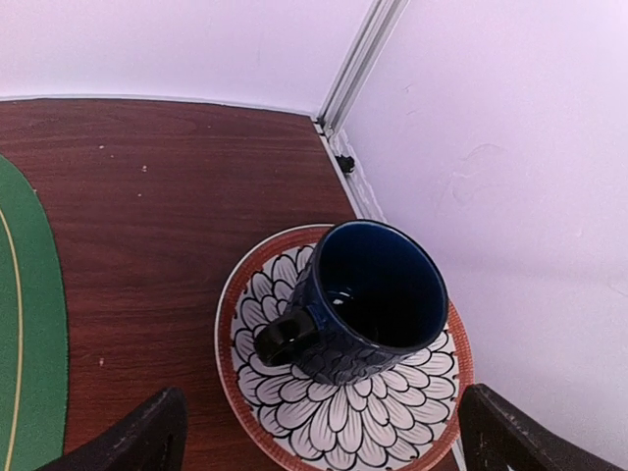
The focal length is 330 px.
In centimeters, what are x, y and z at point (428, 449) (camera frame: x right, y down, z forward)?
(7.6, 15.1, 19.0)

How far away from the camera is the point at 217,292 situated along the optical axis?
243 mm

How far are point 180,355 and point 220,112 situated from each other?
0.996 feet

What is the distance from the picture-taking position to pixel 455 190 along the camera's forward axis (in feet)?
1.058

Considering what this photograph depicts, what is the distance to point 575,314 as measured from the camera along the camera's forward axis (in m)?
0.202

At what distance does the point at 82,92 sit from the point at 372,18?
402 millimetres

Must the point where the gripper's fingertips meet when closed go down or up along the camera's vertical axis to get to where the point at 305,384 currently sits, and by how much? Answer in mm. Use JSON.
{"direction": "down", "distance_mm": 48}

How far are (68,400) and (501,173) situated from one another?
0.383 m

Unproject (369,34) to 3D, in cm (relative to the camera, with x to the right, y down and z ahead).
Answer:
(6.9, -27.2, 39.8)

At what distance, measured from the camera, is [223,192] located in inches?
12.19

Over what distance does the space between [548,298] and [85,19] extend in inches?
21.96

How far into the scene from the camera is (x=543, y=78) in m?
0.218

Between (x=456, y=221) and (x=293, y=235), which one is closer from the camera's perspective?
(x=293, y=235)

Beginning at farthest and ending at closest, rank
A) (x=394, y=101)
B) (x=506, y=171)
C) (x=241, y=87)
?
(x=241, y=87), (x=394, y=101), (x=506, y=171)

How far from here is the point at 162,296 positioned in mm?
223

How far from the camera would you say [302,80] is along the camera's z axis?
17.63 inches

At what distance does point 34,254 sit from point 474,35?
1.468 feet

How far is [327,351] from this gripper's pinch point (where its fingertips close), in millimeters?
83

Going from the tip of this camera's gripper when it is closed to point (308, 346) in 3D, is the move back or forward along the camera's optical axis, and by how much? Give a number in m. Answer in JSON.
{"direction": "forward", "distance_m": 0.090}

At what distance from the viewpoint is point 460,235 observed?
1.044ft

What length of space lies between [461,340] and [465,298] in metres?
0.062

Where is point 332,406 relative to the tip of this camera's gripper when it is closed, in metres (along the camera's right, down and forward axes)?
(0.007, 0.064, 0.114)

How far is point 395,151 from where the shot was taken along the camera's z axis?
40.1cm

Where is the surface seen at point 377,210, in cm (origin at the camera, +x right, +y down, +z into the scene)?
(7.7, -3.0, 43.2)

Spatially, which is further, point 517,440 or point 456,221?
point 456,221

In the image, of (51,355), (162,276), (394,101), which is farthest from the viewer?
(394,101)

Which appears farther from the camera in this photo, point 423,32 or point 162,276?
point 423,32
